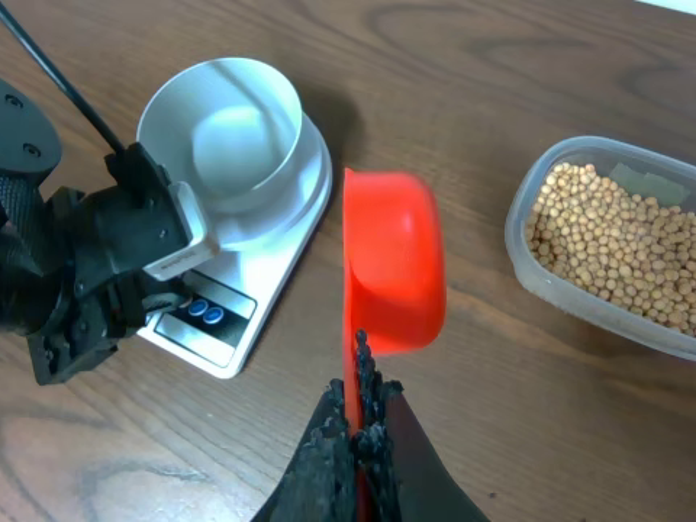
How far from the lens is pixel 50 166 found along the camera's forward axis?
18.7 centimetres

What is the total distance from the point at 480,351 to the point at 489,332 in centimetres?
1.6

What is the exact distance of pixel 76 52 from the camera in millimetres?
481

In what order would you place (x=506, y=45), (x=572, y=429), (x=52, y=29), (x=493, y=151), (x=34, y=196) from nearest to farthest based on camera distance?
(x=34, y=196) < (x=572, y=429) < (x=493, y=151) < (x=506, y=45) < (x=52, y=29)

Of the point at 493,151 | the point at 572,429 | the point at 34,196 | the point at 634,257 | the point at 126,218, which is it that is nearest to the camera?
the point at 34,196

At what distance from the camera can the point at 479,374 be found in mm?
340

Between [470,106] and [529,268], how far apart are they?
0.621ft

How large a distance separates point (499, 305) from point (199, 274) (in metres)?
0.23

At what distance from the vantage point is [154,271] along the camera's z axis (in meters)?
0.26

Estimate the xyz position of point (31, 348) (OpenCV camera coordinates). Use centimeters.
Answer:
(-18.3, 5.1, 27.1)

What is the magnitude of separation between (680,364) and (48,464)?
466 millimetres

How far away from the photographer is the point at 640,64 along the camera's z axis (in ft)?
1.35

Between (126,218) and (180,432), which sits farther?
(180,432)

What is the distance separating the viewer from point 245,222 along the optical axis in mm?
351

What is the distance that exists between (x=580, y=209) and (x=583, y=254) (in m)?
0.03

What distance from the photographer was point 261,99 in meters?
0.36

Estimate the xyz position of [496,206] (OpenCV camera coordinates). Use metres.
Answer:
(0.121, -0.044, 0.381)

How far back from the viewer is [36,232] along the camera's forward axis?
0.650 ft

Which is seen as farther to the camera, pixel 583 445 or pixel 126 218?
pixel 583 445

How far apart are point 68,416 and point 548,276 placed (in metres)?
0.36

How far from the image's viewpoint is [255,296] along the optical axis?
0.35m

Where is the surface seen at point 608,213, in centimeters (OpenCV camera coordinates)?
(17.5, -3.2, 31.4)

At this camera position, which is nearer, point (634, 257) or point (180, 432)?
point (634, 257)
